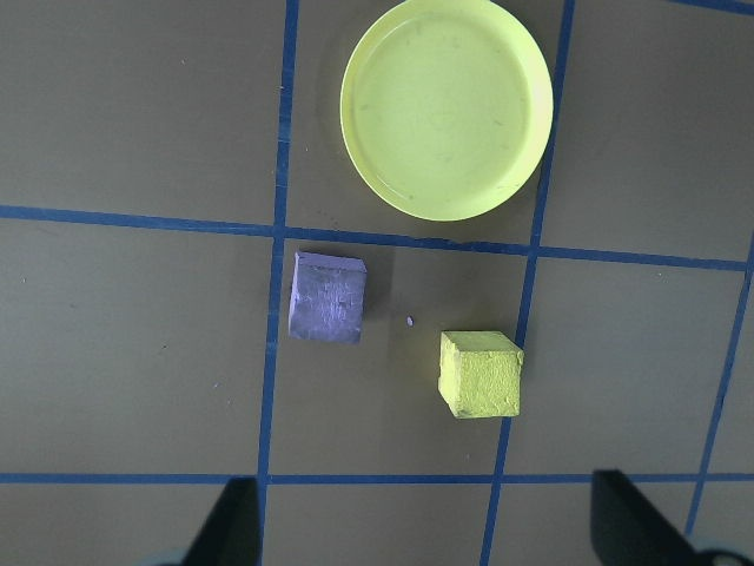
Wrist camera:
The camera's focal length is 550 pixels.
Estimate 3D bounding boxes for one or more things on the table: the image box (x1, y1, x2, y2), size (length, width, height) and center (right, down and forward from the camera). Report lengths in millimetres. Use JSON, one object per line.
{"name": "yellow cube", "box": [438, 331, 524, 419], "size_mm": [65, 61, 63], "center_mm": [90, 79, 500]}

